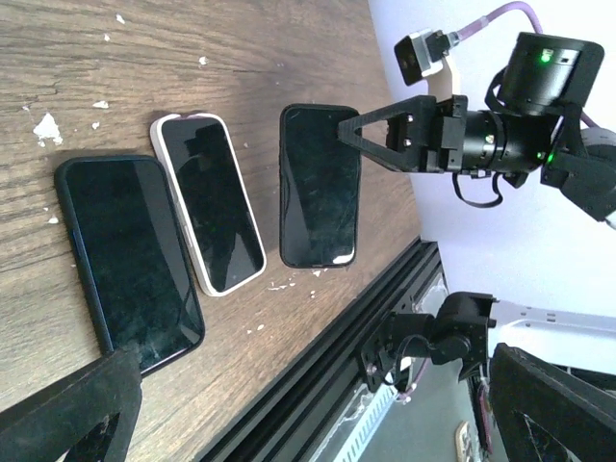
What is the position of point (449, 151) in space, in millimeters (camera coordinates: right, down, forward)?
(116, -70, 318)

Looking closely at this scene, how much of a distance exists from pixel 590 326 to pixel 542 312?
0.173 feet

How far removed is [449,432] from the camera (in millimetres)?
733

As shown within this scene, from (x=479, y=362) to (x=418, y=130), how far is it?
1.042 ft

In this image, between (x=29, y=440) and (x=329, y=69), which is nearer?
(x=29, y=440)

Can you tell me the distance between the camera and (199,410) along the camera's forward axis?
29.8 centimetres

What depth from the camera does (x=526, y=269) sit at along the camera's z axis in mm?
732

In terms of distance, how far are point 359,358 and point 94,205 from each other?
36.7 centimetres

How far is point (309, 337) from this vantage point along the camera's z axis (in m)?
0.423

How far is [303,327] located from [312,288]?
0.155ft

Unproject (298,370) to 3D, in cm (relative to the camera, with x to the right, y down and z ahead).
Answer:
(-1.4, 14.5, 40.4)

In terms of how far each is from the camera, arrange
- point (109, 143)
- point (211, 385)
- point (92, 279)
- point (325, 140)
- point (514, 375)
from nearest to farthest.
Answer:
1. point (514, 375)
2. point (92, 279)
3. point (109, 143)
4. point (211, 385)
5. point (325, 140)

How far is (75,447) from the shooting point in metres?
0.080

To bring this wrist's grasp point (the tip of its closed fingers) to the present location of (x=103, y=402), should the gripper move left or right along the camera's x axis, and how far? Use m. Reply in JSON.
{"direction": "left", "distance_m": 0.045}

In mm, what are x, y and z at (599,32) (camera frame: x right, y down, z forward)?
(444, -312, 577)

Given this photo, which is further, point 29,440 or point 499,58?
point 499,58

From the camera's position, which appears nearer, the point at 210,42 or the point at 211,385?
the point at 211,385

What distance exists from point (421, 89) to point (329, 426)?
24.21 inches

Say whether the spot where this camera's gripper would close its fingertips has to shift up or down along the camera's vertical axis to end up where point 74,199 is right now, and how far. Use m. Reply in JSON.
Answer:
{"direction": "up", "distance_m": 0.056}

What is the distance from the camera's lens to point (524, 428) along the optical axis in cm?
8.1

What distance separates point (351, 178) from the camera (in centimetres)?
35.6

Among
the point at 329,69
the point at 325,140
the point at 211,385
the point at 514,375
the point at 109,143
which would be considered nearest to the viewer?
the point at 514,375

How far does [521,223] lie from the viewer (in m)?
0.713

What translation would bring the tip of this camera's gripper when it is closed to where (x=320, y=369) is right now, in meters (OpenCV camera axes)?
(0.009, 0.121, 0.340)

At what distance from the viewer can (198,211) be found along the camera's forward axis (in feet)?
1.013

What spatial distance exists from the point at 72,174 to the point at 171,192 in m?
0.071

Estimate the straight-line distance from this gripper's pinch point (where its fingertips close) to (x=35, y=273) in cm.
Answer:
20.7
